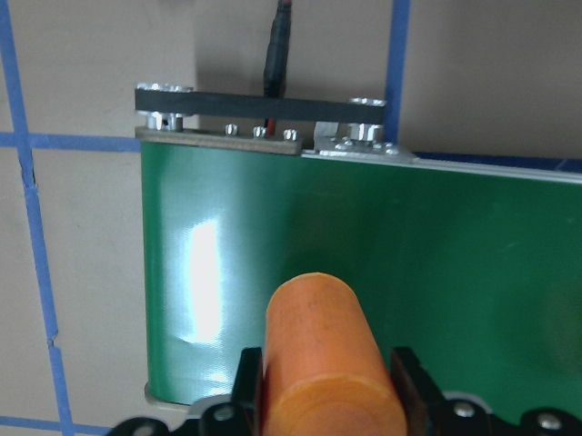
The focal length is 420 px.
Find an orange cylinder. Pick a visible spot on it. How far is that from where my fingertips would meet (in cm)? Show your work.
Where the fingertips would meet: pixel (326, 370), depth ≈ 16.0 cm
Orange cylinder: pixel (328, 383), depth ≈ 12.9 cm
Ahead = object depth - fingertip depth = 12.9 - 16.0 = -3.1 cm
Right of the fingertips ≈ -0.2 cm
Down from the fingertips ≈ -0.7 cm
Straight-line distance = √(ahead² + right² + down²) = √((-3.1)² + (-0.2)² + (-0.7)²) = 3.2 cm
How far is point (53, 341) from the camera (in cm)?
31.6
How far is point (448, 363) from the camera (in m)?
0.205
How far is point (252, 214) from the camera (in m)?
0.194
